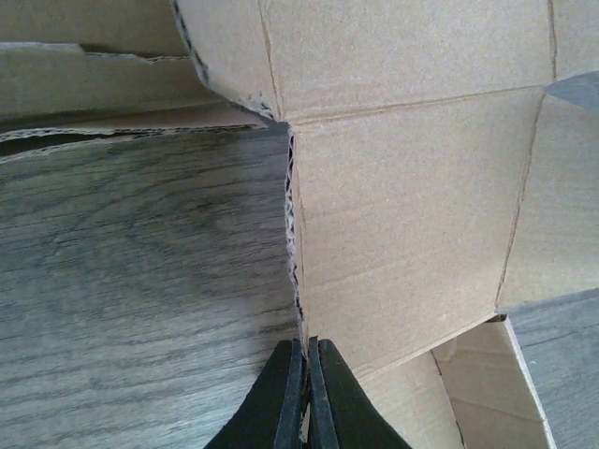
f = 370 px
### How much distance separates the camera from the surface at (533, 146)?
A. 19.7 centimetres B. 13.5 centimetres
B

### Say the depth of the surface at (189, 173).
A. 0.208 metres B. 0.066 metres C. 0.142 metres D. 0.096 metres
A

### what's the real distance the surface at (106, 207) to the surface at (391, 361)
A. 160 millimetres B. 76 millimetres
A

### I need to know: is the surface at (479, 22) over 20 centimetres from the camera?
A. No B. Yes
A

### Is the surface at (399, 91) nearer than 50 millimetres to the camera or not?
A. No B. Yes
A

